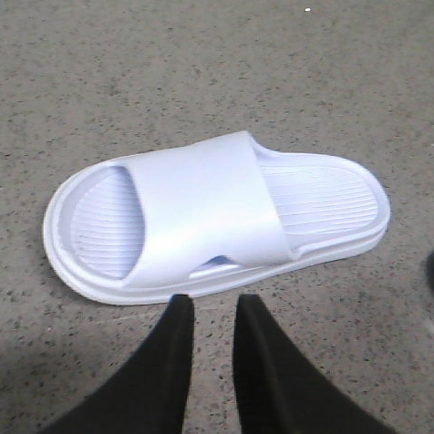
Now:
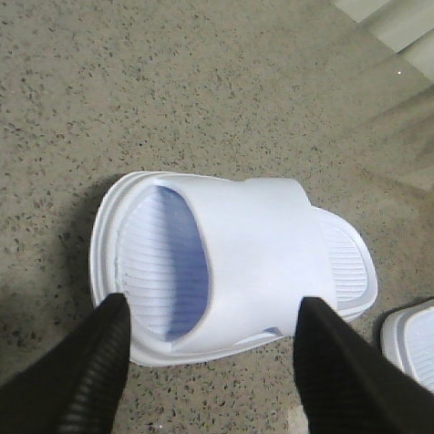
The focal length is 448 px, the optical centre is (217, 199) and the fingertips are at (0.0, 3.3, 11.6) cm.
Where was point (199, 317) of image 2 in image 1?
[139, 256]
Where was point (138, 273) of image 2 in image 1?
[98, 235]
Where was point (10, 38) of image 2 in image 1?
out of view
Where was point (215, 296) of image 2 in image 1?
[148, 239]
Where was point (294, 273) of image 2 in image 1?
[231, 211]
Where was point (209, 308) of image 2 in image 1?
[143, 248]
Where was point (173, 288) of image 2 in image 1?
[136, 241]
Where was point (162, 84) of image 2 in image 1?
[136, 92]
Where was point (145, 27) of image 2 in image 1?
[117, 53]
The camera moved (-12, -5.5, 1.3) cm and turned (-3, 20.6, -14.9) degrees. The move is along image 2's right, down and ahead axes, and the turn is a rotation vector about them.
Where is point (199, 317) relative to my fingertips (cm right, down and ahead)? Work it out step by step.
Match in image 1: (139, 256)
Lens distortion: small
Without the rotation = (139, 256) rotated by (3, -20.6, 14.9) degrees = (-55, 191)
Shift in x = -55 − 199 = -254 px
Pixels from centre = -55 − 217 = -272 px
Depth = (focal length × move right − pixels from centre × move ahead) / shift = (448 × (-12) − (-272) × 1.3) / (-254) = (-5376 − (-353.6)) / (-254) = -5022.4 / (-254) = 19.8 cm
Right of the camera = (x − centre x) × depth / focal length = (199 − 217) × 19.8 / 448 = -0.8 cm
Down from the camera = (y − centre y) × depth / focal length = (317 − 199) × 19.8 / 448 = 5.2 cm
From the fingertips = (right, down, depth) − fingertips = (-0.8, 5.2, 19.8) − (0.0, 3.3, 11.6) = (-0.8, 1.9, 8.2) cm
Would the fingertips close on that exact spot? no
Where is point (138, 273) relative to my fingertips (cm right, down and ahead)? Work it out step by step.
Match in image 1: (98, 235)
Lens distortion: small
Without the rotation = (98, 235) rotated by (3, -20.6, 14.9) degrees = (-103, 155)
Shift in x = -103 − 138 = -241 px
Pixels from centre = -103 − 217 = -320 px
Depth = (focal length × move right − pixels from centre × move ahead) / shift = (448 × (-12) − (-320) × 1.3) / (-241) = (-5376 − (-416)) / (-241) = -4960 / (-241) = 20.6 cm
Right of the camera = (x − centre x) × depth / focal length = (138 − 217) × 20.6 / 448 = -3.6 cm
Down from the camera = (y − centre y) × depth / focal length = (273 − 199) × 20.6 / 448 = 3.4 cm
From the fingertips = (right, down, depth) − fingertips = (-3.6, 3.4, 20.6) − (0.0, 3.3, 11.6) = (-3.6, 0.1, 9.0) cm
Would the fingertips close on that exact spot? no
